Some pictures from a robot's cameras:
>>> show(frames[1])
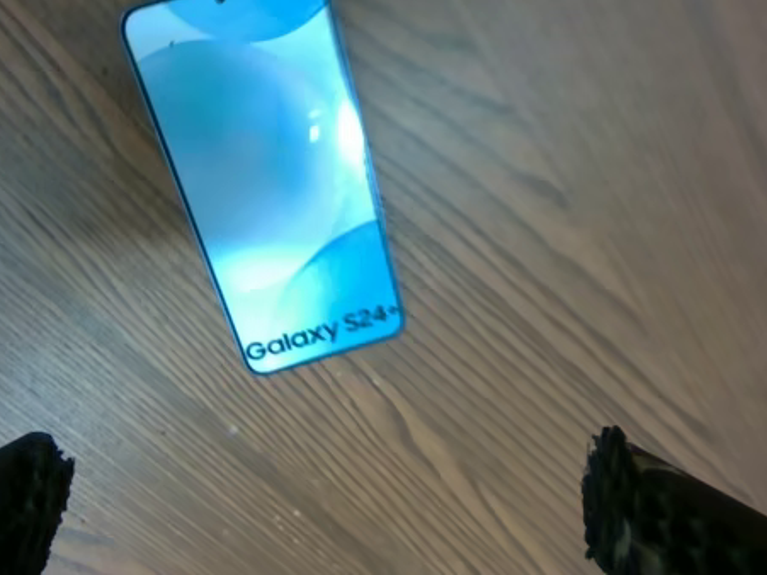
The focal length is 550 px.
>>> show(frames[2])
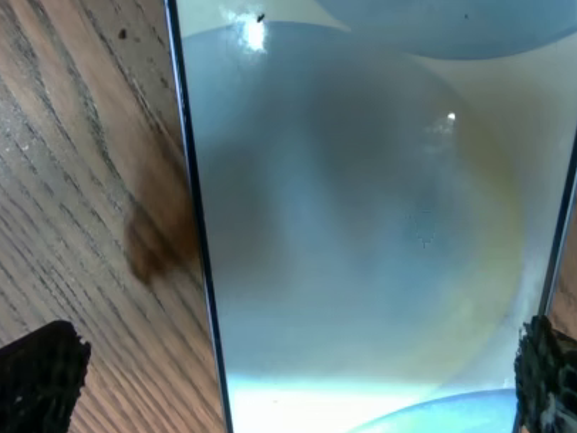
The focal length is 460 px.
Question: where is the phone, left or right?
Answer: right

